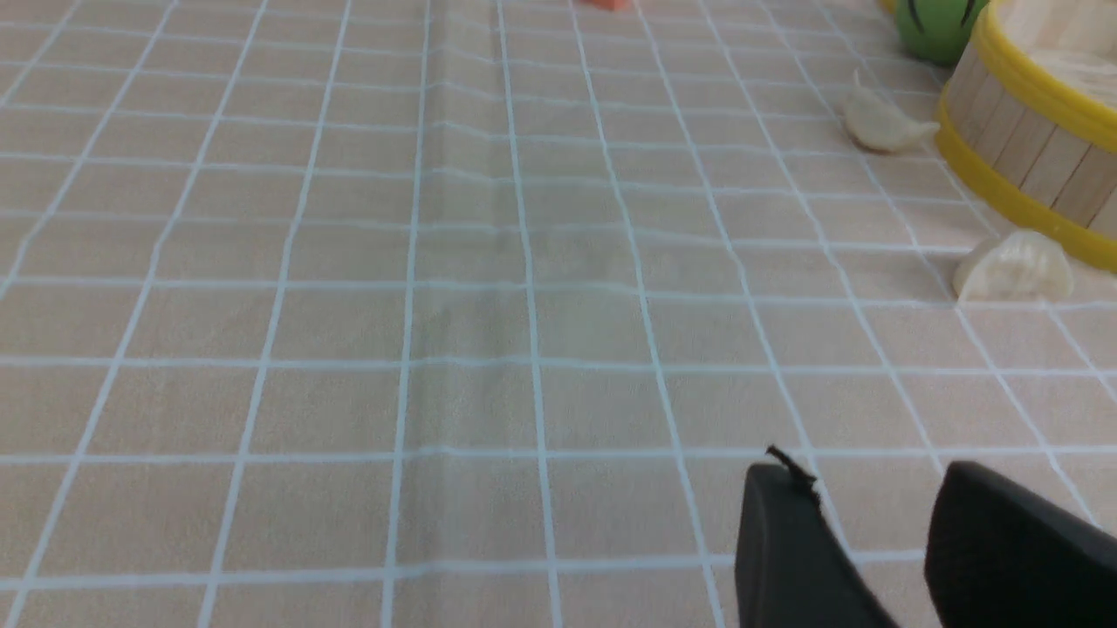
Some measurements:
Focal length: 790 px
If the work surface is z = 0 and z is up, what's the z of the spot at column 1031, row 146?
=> 3.5 centimetres.
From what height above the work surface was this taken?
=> 20.8 centimetres.
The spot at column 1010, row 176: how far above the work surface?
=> 1.7 centimetres.
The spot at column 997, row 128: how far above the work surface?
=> 3.1 centimetres.
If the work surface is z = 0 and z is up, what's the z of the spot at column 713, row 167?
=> 0.0 centimetres.
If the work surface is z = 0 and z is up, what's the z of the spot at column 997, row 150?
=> 2.3 centimetres.
